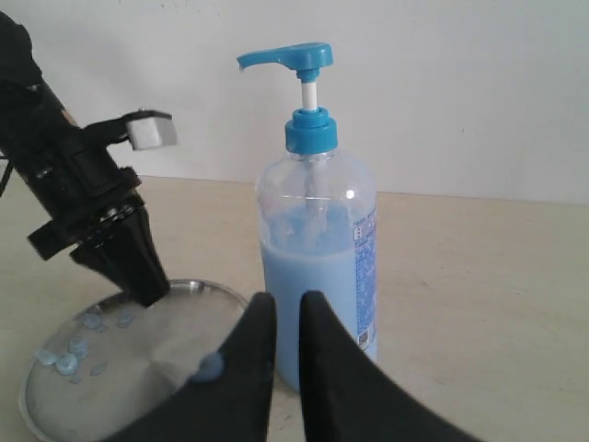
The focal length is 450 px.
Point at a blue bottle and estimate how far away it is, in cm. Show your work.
Pixel: (316, 193)
Edge pixels: (259, 222), (374, 208)
Span in the image = sqrt((374 - 259)^2 + (222 - 208)^2) = 116 px
True span: about 7.9 cm
Depth = focal length * true span / span in the image = 450 * 7.9 / 116 = 30.6 cm
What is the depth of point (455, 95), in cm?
58.2
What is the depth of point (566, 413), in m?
0.326
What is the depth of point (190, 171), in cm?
78.2
